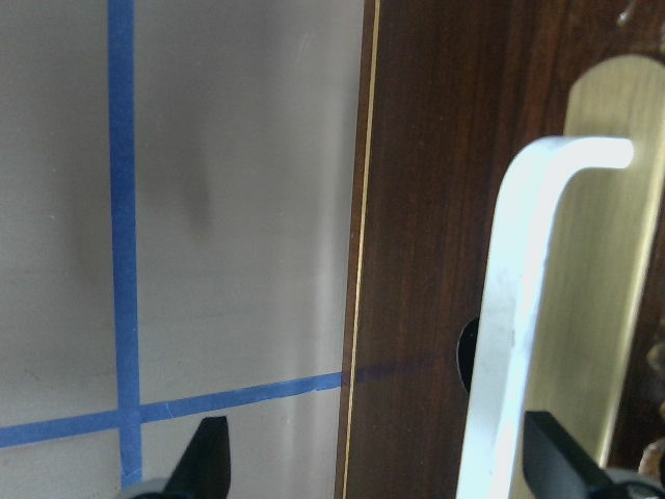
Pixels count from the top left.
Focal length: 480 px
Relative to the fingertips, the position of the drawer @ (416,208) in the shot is higher.
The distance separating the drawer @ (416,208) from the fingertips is 99 millimetres.
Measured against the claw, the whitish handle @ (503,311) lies right.
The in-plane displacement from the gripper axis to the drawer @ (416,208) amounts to 24 millimetres right and 70 millimetres up.
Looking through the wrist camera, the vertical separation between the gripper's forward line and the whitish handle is 47 millimetres up.
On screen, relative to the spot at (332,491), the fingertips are higher.
